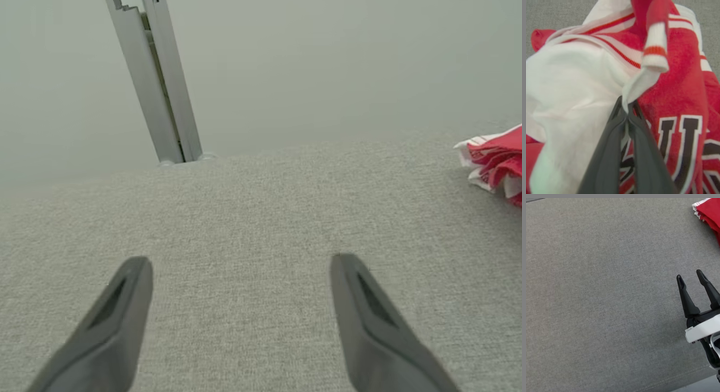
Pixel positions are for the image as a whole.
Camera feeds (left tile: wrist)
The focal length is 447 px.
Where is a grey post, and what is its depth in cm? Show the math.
Position in the image: (137, 34)
Edge pixels: (118, 40), (172, 24)
Apparent size = √((172 - 118)² + (40 - 24)²) = 56 px
True size ≈ 8.0 cm
Distance from the camera = focal length × true size / apparent size = 447 × 8.0 / 56 = 63.9 cm
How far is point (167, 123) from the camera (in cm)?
70.0
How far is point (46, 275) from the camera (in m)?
0.29
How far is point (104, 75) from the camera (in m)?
0.66
